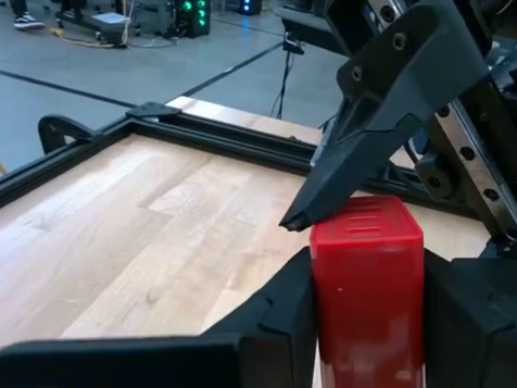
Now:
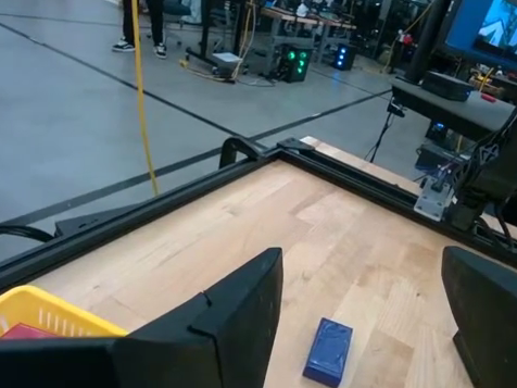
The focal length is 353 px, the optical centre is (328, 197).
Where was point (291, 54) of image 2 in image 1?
[187, 5]
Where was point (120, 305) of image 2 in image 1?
out of view
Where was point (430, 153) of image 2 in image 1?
hidden
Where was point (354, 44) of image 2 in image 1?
out of view
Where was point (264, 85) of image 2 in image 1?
[163, 45]
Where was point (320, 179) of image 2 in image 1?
[191, 149]
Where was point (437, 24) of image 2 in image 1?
out of view
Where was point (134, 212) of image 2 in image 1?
out of view
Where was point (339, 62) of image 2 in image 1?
[245, 7]
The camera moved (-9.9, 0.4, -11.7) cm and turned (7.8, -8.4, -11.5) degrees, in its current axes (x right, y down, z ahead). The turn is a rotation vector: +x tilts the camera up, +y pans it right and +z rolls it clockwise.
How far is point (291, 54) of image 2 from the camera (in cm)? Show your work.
Match in image 1: (187, 5)
Lens distortion: small
Corrected for the turn = (187, 5) rotated by (-7.8, 8.4, 11.5) degrees = (282, 52)
Disparity in x = 282 − 291 = -9 px, too small to triangulate
Estimated depth ≈ 458.8 cm
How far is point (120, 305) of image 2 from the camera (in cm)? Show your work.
Match in image 1: out of view, so can't triangulate
Estimated depth ≈ 32.7 cm
